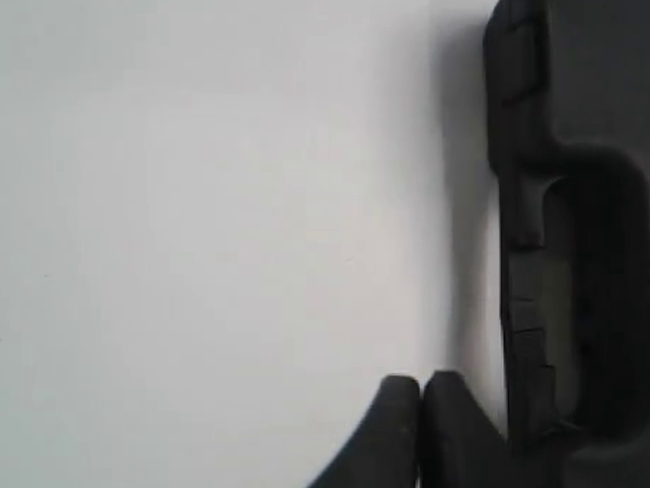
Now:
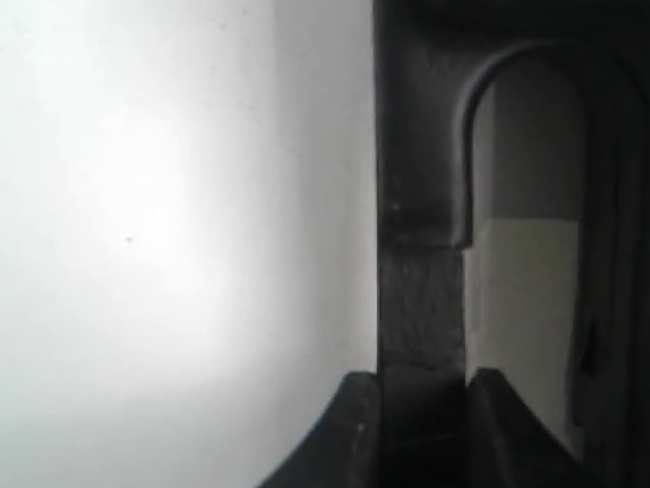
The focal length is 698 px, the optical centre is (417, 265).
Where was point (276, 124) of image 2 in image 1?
[403, 216]
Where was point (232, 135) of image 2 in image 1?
[384, 219]
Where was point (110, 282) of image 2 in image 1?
[327, 280]
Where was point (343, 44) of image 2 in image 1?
[431, 186]
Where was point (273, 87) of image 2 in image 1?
[403, 201]
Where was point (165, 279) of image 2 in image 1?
[351, 280]
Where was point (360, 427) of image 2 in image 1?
on the gripper
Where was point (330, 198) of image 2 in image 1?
[424, 248]
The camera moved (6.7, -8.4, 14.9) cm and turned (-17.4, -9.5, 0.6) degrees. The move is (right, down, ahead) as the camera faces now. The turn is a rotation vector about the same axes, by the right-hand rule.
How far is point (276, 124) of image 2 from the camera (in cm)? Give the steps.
In image 1: (403, 216)
Lens distortion: small
With the camera's turn undone = (403, 216) rotated by (17.4, 9.5, -0.6) degrees = (522, -12)
Shift in x = 522 - 276 = 246 px
Pixels from centre = 522 - 417 = 105 px
Depth = (focal length × move right - pixels from centre × move ahead) / shift = (698 × 6.7 - 105 × 14.9) / 246 = (4676.6 - 1564.5) / 246 = 3112.1 / 246 = 12.7 cm
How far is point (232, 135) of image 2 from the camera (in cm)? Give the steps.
In image 1: (384, 219)
Lens distortion: small
With the camera's turn undone = (384, 219) rotated by (17.4, 9.5, -0.6) degrees = (501, -7)
Shift in x = 501 - 232 = 269 px
Pixels from centre = 501 - 417 = 84 px
Depth = (focal length × move right - pixels from centre × move ahead) / shift = (698 × 6.7 - 84 × 14.9) / 269 = (4676.6 - 1251.6) / 269 = 3425 / 269 = 12.7 cm
